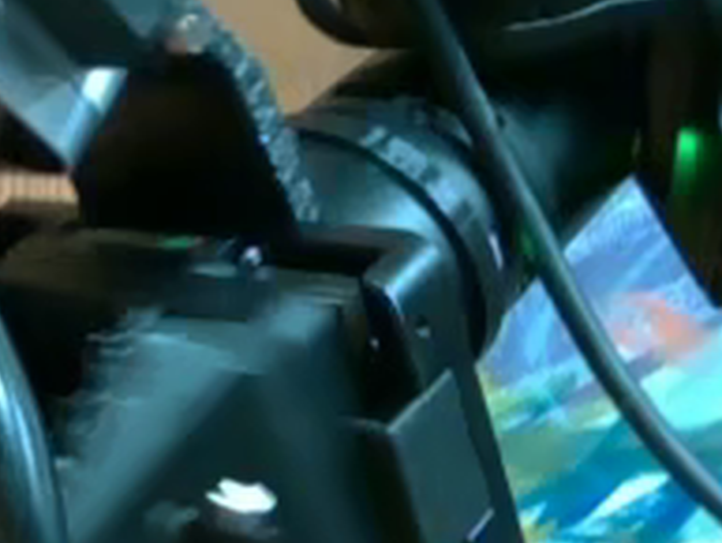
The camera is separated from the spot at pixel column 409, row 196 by 21.9cm.
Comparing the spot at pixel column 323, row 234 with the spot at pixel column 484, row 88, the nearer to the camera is the spot at pixel column 323, row 234.
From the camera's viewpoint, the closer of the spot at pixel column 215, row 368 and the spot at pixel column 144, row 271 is the spot at pixel column 215, row 368.
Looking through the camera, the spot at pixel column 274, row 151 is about 19.1cm away.
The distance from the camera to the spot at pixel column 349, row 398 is 18.1cm.
